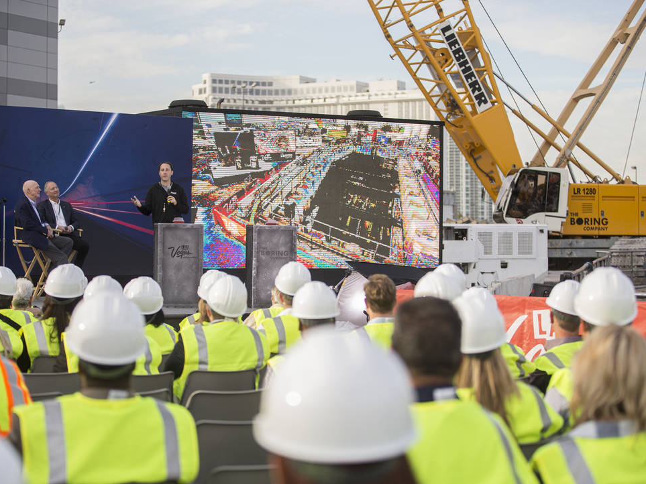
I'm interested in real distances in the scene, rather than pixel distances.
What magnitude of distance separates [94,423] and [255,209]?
11.5 metres

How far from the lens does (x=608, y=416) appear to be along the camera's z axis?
7.18ft

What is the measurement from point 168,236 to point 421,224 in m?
6.55

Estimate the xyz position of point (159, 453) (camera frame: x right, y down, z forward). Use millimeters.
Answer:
(-515, 669, 2189)

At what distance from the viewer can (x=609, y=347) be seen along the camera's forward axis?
7.22 feet

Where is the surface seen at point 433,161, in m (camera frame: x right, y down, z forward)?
(2.34, -1.70, 14.76)

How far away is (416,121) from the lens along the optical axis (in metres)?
14.5

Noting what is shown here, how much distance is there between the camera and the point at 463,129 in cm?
2192

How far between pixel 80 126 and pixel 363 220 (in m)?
5.74

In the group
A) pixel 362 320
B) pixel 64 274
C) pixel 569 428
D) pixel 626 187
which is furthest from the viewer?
pixel 626 187

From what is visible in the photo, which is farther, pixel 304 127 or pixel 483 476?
pixel 304 127

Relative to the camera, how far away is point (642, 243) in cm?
2147

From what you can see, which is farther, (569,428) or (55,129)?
(55,129)

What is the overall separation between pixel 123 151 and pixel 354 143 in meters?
4.60

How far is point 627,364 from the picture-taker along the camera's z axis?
2180mm

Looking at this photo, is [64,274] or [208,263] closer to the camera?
[64,274]

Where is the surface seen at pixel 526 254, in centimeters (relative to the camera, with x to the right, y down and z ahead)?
(527, 32, 1814)

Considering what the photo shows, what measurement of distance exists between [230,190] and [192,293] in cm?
398

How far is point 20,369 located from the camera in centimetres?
498

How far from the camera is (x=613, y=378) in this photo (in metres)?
2.19

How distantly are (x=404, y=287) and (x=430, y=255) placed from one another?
16.4ft

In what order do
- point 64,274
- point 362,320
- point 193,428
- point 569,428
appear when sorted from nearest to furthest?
point 193,428, point 569,428, point 64,274, point 362,320

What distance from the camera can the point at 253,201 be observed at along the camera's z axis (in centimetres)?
1358
